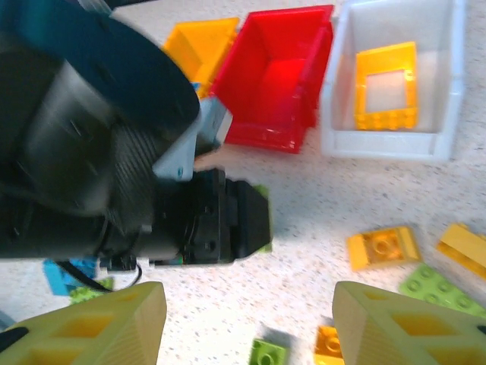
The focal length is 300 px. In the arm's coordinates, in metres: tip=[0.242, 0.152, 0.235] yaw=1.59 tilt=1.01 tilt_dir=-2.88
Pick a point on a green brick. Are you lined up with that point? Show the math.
Green brick: at (266, 353)
Going straight down, the gripper lands at: (335, 331)
Offset right in the image ≈ -0.063 m
Offset up in the image ≈ -0.018 m
Image right, in the arm's axes = (cos(yaw), sin(yaw)) = (cos(1.59), sin(1.59)) = (-0.019, 1.000)
Image up, in the arm's axes = (-sin(yaw), cos(yaw)) = (-1.000, -0.019)
Move = offset right × image right + offset up × image up = -0.063 × (-0.019, 1.000) + (-0.018) × (-1.000, -0.019) = (0.019, -0.063) m
New position = tip + move = (0.242, 0.152) + (0.019, -0.063) = (0.261, 0.089) m
Length of the move = √(0.019² + (-0.063)²) = 0.066 m
Lined up (within 0.02 m)? 0.066 ≥ 0.02, so no
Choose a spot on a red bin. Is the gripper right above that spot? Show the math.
Red bin: at (269, 79)
Going straight down, the gripper lands at: (335, 331)
Offset right in the image ≈ -0.045 m
Offset up in the image ≈ 0.339 m
Image right, in the arm's axes = (cos(yaw), sin(yaw)) = (cos(1.59), sin(1.59)) = (-0.019, 1.000)
Image up, in the arm's axes = (-sin(yaw), cos(yaw)) = (-1.000, -0.019)
Move = offset right × image right + offset up × image up = -0.045 × (-0.019, 1.000) + 0.339 × (-1.000, -0.019) = (-0.338, -0.051) m
New position = tip + move = (0.242, 0.152) + (-0.338, -0.051) = (-0.096, 0.101) m
Length of the move = √((-0.338)² + (-0.051)²) = 0.342 m
Lined up (within 0.02 m)? 0.342 ≥ 0.02, so no
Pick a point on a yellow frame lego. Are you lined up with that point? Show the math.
Yellow frame lego: at (397, 57)
Going straight down, the gripper lands at: (335, 331)
Offset right in the image ≈ 0.119 m
Offset up in the image ≈ 0.289 m
Image right, in the arm's axes = (cos(yaw), sin(yaw)) = (cos(1.59), sin(1.59)) = (-0.019, 1.000)
Image up, in the arm's axes = (-sin(yaw), cos(yaw)) = (-1.000, -0.019)
Move = offset right × image right + offset up × image up = 0.119 × (-0.019, 1.000) + 0.289 × (-1.000, -0.019) = (-0.291, 0.114) m
New position = tip + move = (0.242, 0.152) + (-0.291, 0.114) = (-0.049, 0.266) m
Length of the move = √((-0.291)² + 0.114²) = 0.313 m
Lined up (within 0.02 m)? 0.313 ≥ 0.02, so no
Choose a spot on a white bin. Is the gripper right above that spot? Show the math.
White bin: at (370, 24)
Going straight down, the gripper lands at: (335, 331)
Offset right in the image ≈ 0.094 m
Offset up in the image ≈ 0.320 m
Image right, in the arm's axes = (cos(yaw), sin(yaw)) = (cos(1.59), sin(1.59)) = (-0.019, 1.000)
Image up, in the arm's axes = (-sin(yaw), cos(yaw)) = (-1.000, -0.019)
Move = offset right × image right + offset up × image up = 0.094 × (-0.019, 1.000) + 0.320 × (-1.000, -0.019) = (-0.322, 0.088) m
New position = tip + move = (0.242, 0.152) + (-0.322, 0.088) = (-0.080, 0.240) m
Length of the move = √((-0.322)² + 0.088²) = 0.334 m
Lined up (within 0.02 m)? 0.334 ≥ 0.02, so no
